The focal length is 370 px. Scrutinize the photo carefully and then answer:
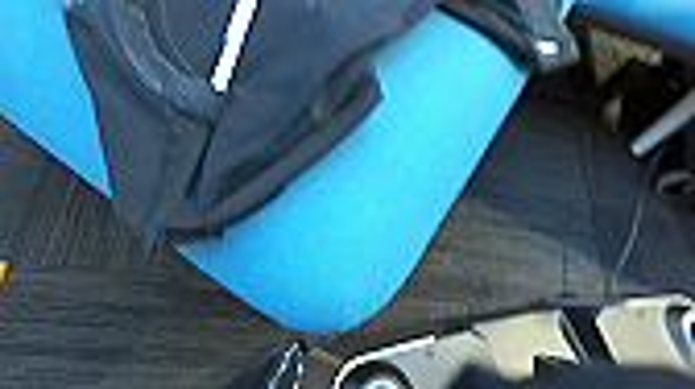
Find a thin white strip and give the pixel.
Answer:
(233, 47)

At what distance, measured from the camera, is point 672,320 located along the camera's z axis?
0.590 m

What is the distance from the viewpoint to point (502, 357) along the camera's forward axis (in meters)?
0.543

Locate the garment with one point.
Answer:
[233, 101]

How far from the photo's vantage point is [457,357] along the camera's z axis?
0.482m

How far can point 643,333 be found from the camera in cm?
57.2

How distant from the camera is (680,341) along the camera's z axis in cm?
57.8

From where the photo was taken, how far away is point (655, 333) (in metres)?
0.577

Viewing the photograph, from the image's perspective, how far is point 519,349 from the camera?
1.835 feet

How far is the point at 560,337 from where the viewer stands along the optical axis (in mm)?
586

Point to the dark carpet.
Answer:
(126,312)
